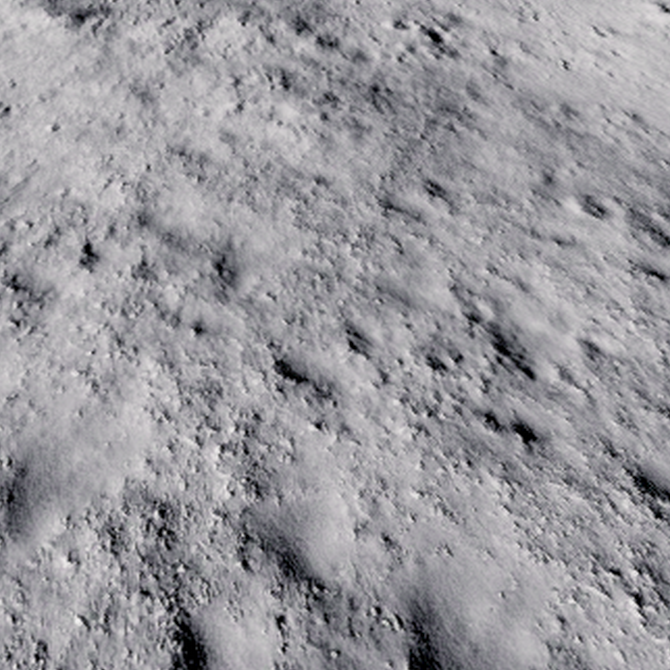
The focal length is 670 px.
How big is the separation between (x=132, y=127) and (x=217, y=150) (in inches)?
74.4

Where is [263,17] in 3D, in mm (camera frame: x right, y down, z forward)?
(-1947, -8636, 16978)

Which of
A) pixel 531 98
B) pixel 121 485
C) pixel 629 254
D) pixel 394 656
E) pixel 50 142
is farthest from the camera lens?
pixel 531 98

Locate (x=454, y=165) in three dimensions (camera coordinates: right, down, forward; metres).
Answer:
(2.23, -3.21, 12.12)

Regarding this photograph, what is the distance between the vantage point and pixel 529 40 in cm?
1694

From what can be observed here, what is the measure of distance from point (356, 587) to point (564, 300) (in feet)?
17.2

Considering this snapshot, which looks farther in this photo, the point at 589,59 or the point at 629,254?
the point at 589,59

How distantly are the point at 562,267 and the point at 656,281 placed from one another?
4.45ft

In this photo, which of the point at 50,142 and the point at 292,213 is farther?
the point at 50,142

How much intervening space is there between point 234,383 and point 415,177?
18.7 ft

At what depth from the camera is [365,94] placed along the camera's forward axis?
1404 centimetres

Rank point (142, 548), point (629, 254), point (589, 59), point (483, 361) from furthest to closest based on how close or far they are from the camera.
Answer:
point (589, 59)
point (629, 254)
point (483, 361)
point (142, 548)

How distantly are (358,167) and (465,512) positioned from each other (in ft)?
22.7

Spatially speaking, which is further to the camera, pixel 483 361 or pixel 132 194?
pixel 132 194

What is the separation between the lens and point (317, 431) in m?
7.50

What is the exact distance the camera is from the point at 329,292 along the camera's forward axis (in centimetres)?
934

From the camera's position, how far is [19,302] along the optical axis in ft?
28.7

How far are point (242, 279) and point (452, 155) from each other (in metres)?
5.37

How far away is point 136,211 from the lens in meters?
10.5

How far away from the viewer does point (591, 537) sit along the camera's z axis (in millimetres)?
6752

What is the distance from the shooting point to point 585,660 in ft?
19.4

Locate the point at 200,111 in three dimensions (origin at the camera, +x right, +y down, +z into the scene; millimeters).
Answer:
(-2740, -4599, 13030)

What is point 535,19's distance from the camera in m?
18.1
